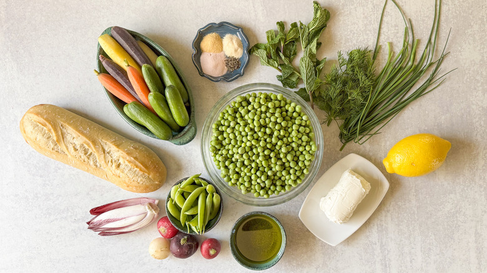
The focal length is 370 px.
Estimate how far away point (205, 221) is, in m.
0.523
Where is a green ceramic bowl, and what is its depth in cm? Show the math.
Position in the image: (120, 104)
Edges: (105, 29), (188, 141)
Size in the image = sqrt((188 - 105)^2 + (141 - 29)^2) = 139 px
True size: about 20.5 cm
Depth = focal length * true size / size in the image = 370 * 20.5 / 139 = 54.6 cm
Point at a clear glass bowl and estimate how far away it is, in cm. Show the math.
Position in the image: (235, 189)
Edges: (223, 96), (295, 196)
Size in the image = sqrt((295 - 223)^2 + (196 - 96)^2) = 123 px
True size: about 17.7 cm
Depth = focal length * true size / size in the image = 370 * 17.7 / 123 = 53.2 cm
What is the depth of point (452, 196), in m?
0.568
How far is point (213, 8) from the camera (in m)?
0.567
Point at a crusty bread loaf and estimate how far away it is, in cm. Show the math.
Position in the image: (92, 149)
Edges: (22, 118), (165, 180)
Size in the image = sqrt((165 - 22)^2 + (180 - 118)^2) = 156 px
True size: about 22.8 cm
Depth = focal length * true size / size in the image = 370 * 22.8 / 156 = 54.1 cm
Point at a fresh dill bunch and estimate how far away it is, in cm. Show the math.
Position in the image: (347, 85)
Edges: (327, 124), (367, 48)
Size in the image = sqrt((367 - 327)^2 + (124 - 48)^2) = 86 px
True size: about 12.3 cm
Depth = focal length * true size / size in the image = 370 * 12.3 / 86 = 52.9 cm
